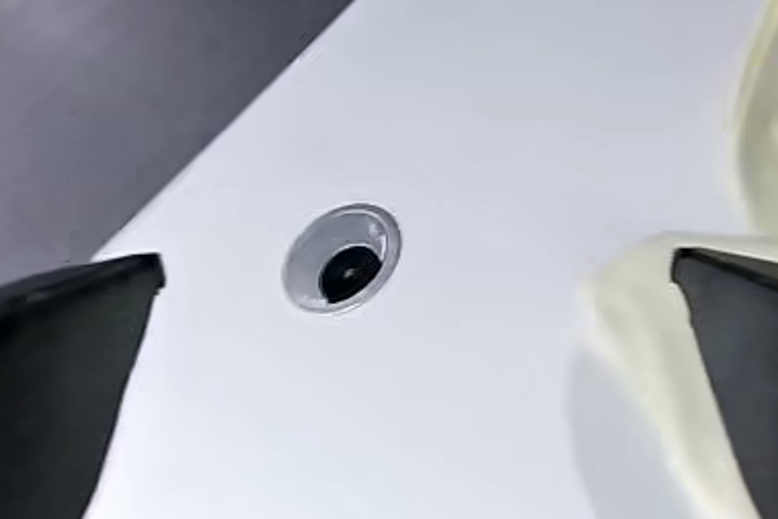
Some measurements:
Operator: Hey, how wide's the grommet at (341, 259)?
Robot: 2.4 in
